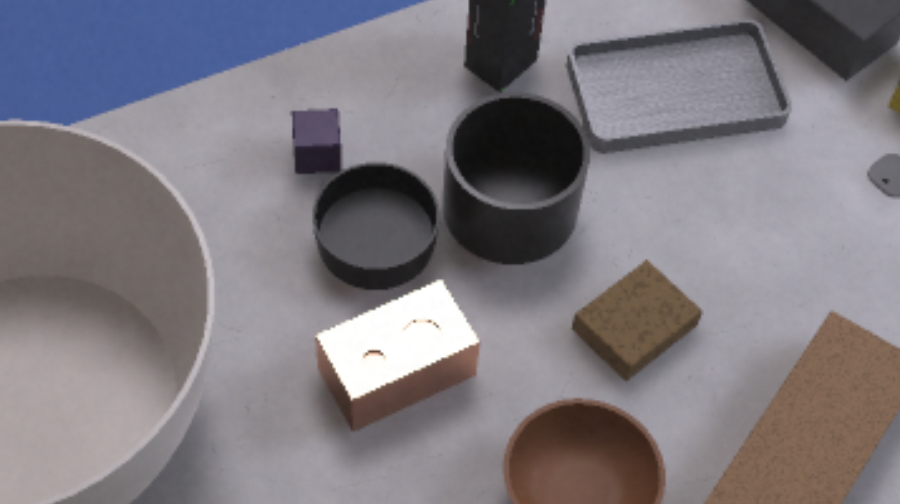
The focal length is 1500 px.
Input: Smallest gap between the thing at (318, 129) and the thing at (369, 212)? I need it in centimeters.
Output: 1.6
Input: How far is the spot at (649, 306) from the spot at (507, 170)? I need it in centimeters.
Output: 12.7
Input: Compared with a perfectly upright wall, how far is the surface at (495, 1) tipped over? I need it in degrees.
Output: 0
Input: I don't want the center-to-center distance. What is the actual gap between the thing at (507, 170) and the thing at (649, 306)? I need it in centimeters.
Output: 4.4
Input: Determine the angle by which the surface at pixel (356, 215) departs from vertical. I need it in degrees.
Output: 90
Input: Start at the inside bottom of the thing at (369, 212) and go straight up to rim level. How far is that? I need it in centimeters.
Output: 2.2
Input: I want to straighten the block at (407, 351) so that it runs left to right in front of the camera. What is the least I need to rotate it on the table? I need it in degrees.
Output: 28
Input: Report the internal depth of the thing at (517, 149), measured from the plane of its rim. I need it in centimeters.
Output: 5.3
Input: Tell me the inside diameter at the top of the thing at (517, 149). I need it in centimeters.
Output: 7.5
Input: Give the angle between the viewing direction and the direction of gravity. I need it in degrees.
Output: 32
